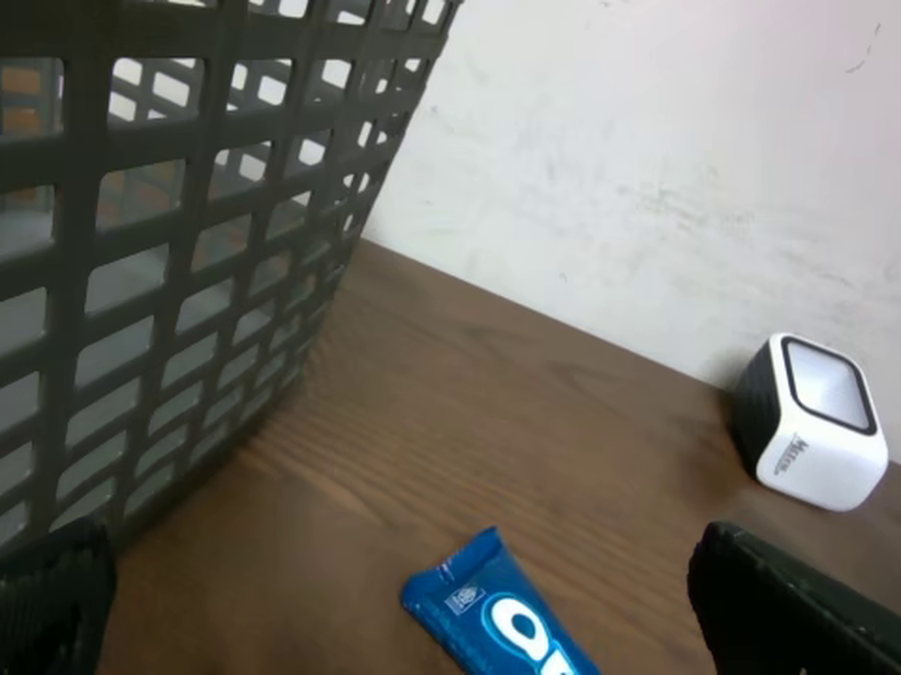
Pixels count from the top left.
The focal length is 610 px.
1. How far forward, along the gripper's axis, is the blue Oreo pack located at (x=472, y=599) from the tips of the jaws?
123 mm
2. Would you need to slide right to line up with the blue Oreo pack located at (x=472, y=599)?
yes
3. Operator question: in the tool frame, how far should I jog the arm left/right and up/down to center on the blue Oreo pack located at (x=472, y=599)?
34 mm to the right, 153 mm down
